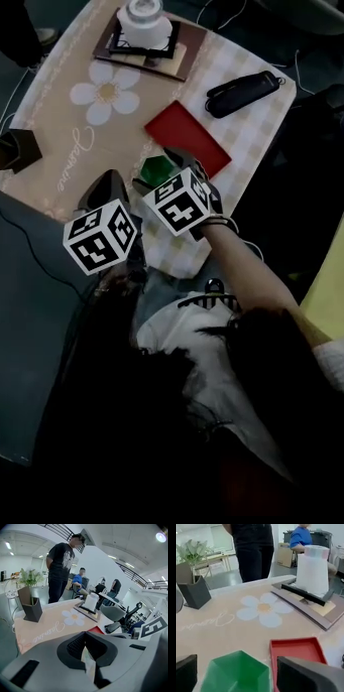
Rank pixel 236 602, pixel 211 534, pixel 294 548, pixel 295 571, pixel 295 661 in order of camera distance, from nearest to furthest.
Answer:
pixel 295 661
pixel 236 602
pixel 294 548
pixel 295 571
pixel 211 534

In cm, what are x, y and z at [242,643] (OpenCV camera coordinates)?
(-3.7, 7.6, 20.8)

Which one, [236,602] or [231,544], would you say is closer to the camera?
[236,602]

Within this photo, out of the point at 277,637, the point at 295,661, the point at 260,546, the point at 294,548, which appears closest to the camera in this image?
the point at 295,661

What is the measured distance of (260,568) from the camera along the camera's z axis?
31.83 inches

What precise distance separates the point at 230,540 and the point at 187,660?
5.415m

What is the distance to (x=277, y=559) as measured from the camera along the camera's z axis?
9.466 feet

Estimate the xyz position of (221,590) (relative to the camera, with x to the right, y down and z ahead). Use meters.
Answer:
(-0.165, -0.079, 0.408)

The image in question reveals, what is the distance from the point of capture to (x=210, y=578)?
8.292 feet

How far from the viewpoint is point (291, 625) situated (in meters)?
0.254

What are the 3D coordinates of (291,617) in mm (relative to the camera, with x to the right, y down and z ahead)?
(87, 25, 277)

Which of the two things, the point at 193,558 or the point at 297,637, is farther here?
the point at 193,558

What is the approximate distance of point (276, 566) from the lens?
2.775 meters

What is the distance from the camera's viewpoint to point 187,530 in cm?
321.7

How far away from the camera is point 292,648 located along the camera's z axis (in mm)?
197

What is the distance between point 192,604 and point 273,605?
273 mm

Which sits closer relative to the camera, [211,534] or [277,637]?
[277,637]

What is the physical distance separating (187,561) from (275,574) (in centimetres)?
220.5

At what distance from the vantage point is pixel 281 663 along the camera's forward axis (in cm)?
7.8

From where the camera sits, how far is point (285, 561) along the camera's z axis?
269.2cm

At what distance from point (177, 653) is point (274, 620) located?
0.253 m

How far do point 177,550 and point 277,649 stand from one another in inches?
18.63

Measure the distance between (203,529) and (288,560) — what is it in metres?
4.074
